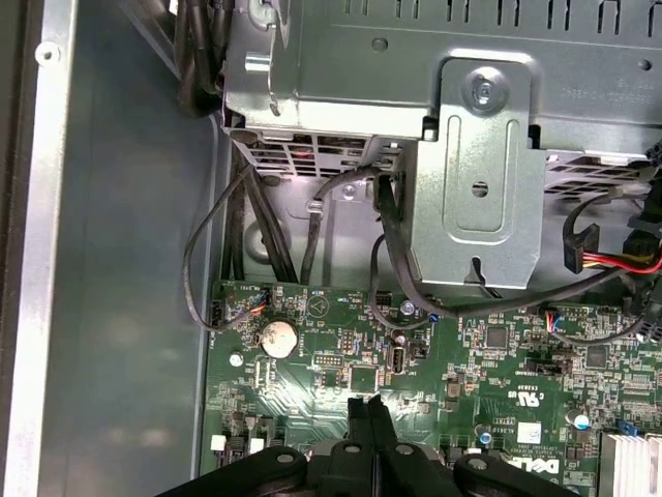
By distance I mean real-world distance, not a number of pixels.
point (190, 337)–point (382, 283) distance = 4.3 inches
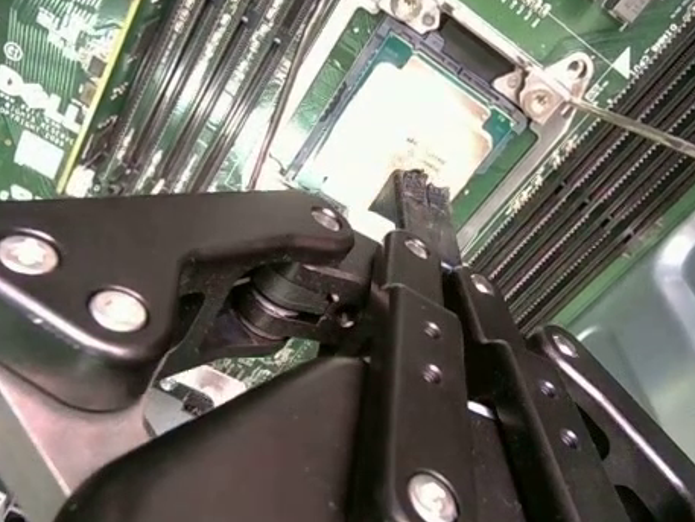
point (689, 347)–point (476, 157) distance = 3.3 inches
